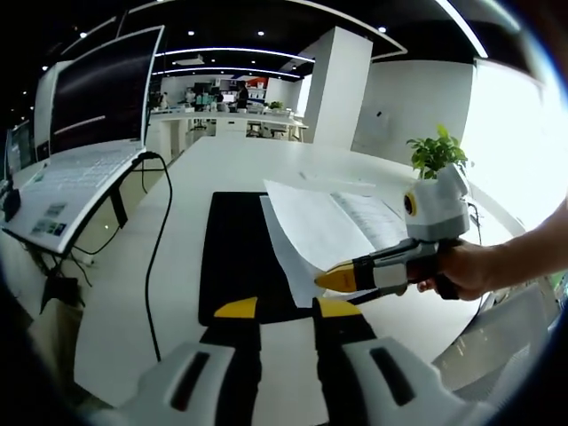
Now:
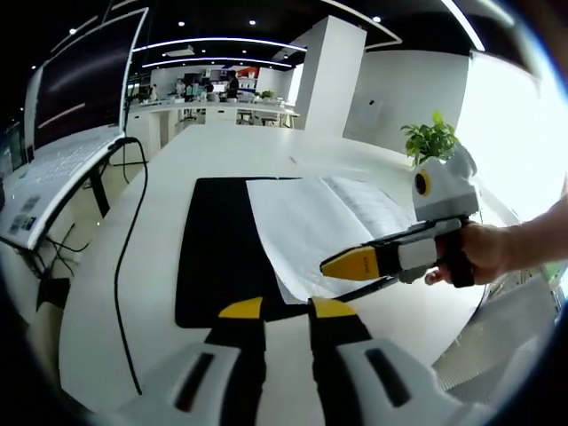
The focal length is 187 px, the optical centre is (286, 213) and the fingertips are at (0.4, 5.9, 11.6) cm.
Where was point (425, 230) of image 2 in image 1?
[406, 251]
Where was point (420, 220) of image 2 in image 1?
[410, 237]
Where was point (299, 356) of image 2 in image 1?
[306, 353]
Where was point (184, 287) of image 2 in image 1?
[207, 290]
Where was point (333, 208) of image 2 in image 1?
[340, 221]
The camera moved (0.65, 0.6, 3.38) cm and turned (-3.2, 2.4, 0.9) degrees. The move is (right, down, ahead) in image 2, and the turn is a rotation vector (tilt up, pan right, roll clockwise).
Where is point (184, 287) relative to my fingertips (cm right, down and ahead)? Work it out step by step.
Same point in image 1: (207, 290)
Lens distortion: too large to triangulate
Depth ≈ 17.7 cm
Right of the camera ≈ -11.6 cm
Down from the camera ≈ 8.4 cm
Offset = (right, down, depth) - fingertips = (-11.6, 8.4, 17.7) - (0.4, 5.9, 11.6) = (-12.0, 2.5, 6.1) cm
Between the fingers? no
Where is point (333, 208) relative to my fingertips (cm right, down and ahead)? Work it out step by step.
Same point in image 1: (340, 221)
Lens distortion: small
Corrected for the turn = (340, 221) rotated by (3.2, -2.4, -0.9) degrees = (332, 210)
Shift in y = 210 - 208 = 2 px, too small to triangulate
Depth ≈ 35.0 cm
Right of the camera = (x - centre x) * depth / focal length = (333 - 286) * 35.0 / 187 = 8.8 cm
Down from the camera = (y - centre y) * depth / focal length = (208 - 213) * 35.0 / 187 = -0.9 cm
Offset = (right, down, depth) - fingertips = (8.8, -0.9, 35.0) - (0.4, 5.9, 11.6) = (8.4, -6.8, 23.4) cm
Between the fingers? no
